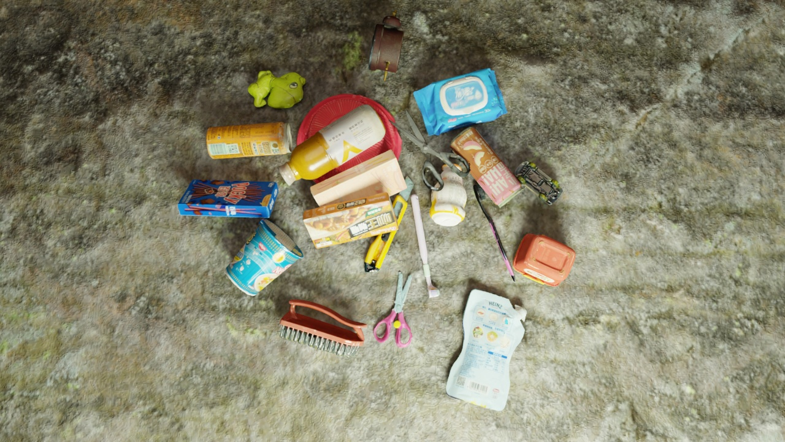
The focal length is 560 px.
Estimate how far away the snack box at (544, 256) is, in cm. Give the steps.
Edge pixels: (517, 248), (570, 272)
True size: about 10.0 cm
Size in pixels = sqrt((570 - 517)^2 + (272 - 248)^2) = 58 px
Depth = focal length * true size / size in pixels = 560 * 10.0 / 58 = 96.6 cm
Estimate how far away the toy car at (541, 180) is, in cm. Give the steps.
Edge pixels: (518, 166), (558, 197)
True size: about 9.2 cm
Size in pixels = sqrt((558 - 518)^2 + (197 - 166)^2) = 51 px
Depth = focal length * true size / size in pixels = 560 * 9.2 / 51 = 101.0 cm
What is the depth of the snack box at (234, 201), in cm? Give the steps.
Edge pixels: (180, 197), (275, 200)
True size: about 16.8 cm
Size in pixels = sqrt((275 - 180)^2 + (200 - 197)^2) = 95 px
Depth = focal length * true size / size in pixels = 560 * 16.8 / 95 = 99.0 cm
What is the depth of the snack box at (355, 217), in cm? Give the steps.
Edge pixels: (307, 230), (393, 211)
True size: about 15.4 cm
Size in pixels = sqrt((393 - 307)^2 + (230 - 211)^2) = 88 px
Depth = focal length * true size / size in pixels = 560 * 15.4 / 88 = 98.0 cm
